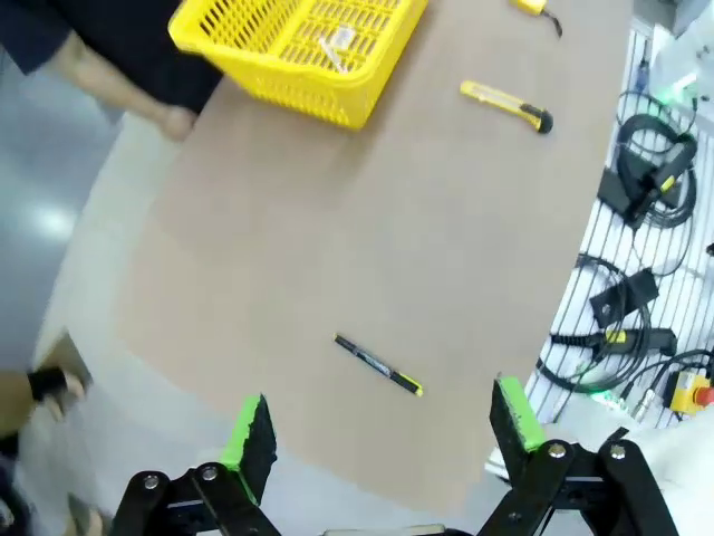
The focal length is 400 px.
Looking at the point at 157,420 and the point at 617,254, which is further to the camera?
the point at 157,420

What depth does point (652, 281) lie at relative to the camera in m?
0.60

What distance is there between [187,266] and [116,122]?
156.2cm

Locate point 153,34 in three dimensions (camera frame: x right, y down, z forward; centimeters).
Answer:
(-33.5, -39.4, 53.1)

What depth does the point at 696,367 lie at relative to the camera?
1.816ft

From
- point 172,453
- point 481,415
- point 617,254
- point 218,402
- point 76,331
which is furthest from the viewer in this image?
point 76,331

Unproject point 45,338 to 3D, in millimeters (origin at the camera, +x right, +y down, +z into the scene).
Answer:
(-1508, 328, 1537)

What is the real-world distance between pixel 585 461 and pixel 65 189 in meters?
2.19

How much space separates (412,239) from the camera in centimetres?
52.3

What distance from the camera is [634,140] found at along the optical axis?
644 millimetres

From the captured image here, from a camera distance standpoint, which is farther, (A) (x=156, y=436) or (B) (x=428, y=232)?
(A) (x=156, y=436)

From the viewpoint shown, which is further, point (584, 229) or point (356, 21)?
point (356, 21)

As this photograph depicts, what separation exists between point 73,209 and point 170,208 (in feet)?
4.91

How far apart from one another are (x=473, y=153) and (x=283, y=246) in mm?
289

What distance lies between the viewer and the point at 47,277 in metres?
1.57

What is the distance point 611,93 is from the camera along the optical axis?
1.680ft

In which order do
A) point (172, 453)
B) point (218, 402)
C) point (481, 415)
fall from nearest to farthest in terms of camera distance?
point (481, 415)
point (218, 402)
point (172, 453)

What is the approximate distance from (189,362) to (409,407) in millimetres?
314

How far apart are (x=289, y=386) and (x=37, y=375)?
1.53m

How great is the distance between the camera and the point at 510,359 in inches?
19.43

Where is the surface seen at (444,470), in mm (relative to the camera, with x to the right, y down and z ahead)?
(119, 264, 484)

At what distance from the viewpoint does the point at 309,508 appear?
4.383ft

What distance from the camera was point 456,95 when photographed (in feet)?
1.75
